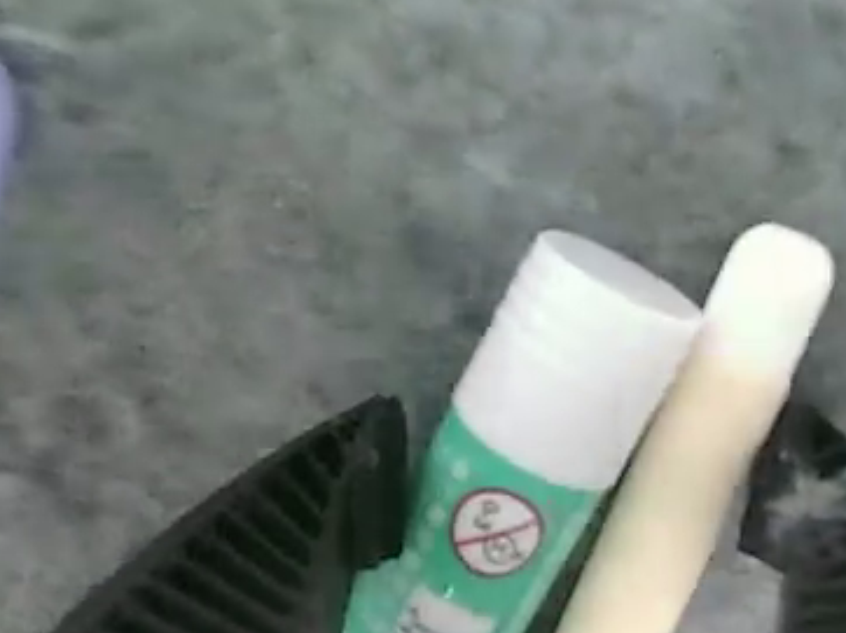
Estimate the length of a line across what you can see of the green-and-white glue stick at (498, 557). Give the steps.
Actual size ~ 1.8 cm
Endpoints: (411, 512), (552, 585)
Size in pixels = sqrt((552 - 411)**2 + (585 - 512)**2) = 159 px
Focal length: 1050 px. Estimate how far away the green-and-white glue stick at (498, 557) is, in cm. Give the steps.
Distance = focal length * actual size / size in pixels = 1050 * 1.8 / 159 = 11.9 cm
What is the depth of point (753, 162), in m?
0.12
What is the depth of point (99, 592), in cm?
9.2
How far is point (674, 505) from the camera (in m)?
0.12
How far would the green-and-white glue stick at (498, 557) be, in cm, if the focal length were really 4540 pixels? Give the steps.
Distance = focal length * actual size / size in pixels = 4540 * 1.8 / 159 = 51.4 cm
